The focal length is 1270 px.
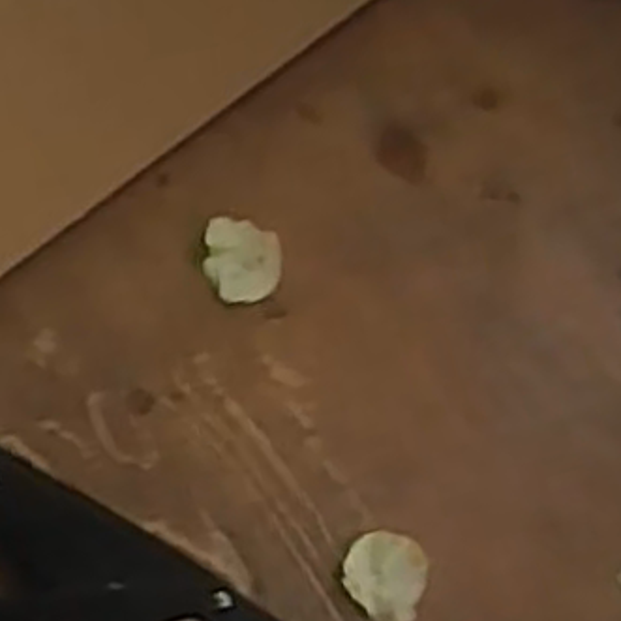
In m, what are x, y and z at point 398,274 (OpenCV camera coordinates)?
(0.041, -0.017, 0.598)

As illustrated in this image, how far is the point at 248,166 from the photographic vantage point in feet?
2.000

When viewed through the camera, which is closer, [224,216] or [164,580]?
[164,580]

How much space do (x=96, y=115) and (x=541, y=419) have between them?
246mm

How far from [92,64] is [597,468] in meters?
0.297

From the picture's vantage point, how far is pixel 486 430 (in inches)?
22.49

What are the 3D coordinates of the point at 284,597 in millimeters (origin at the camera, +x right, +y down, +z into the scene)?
(-11, 119, 537)

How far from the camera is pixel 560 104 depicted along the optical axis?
0.642 meters

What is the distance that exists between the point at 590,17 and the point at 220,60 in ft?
0.641

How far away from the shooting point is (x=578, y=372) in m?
0.583

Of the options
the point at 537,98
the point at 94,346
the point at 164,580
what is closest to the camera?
the point at 164,580

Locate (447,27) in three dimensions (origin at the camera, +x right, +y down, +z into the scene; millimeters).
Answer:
(70, -145, 647)

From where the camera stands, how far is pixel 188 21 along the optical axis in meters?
0.618

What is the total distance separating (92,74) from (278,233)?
0.381 ft

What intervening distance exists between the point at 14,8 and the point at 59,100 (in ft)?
0.180

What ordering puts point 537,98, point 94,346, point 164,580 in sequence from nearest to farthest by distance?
point 164,580 < point 94,346 < point 537,98

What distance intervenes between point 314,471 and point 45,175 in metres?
0.181

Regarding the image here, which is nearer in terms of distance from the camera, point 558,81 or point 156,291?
point 156,291

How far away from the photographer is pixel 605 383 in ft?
1.911

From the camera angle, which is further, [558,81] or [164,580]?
[558,81]

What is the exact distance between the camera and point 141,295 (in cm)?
58.4

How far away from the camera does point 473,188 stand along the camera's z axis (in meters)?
0.618

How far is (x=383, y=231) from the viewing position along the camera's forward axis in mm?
606
